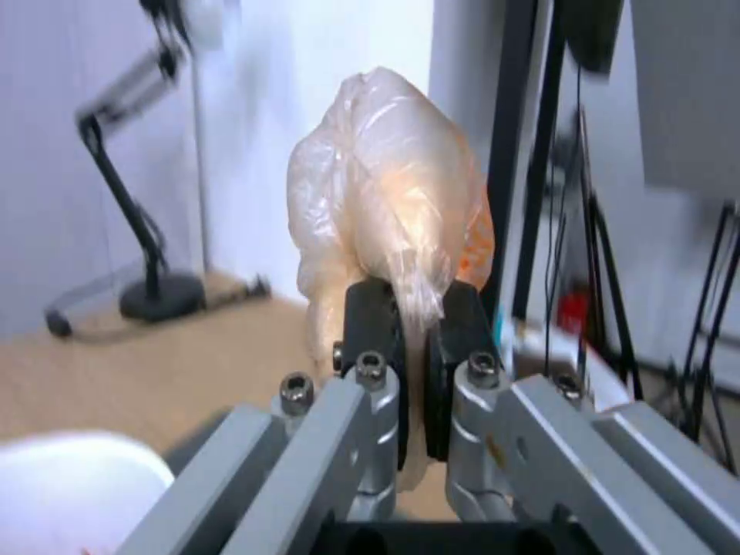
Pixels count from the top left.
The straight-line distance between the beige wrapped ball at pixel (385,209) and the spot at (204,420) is 0.43 m.
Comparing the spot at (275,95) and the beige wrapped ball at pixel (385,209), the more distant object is the spot at (275,95).
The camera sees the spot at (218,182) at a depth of 0.83 m.
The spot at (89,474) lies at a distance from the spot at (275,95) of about 0.56 m.
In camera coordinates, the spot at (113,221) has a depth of 0.99 m.
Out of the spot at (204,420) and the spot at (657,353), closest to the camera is the spot at (204,420).
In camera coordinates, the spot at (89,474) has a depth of 0.29 m.
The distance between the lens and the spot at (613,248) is 2.35 m.
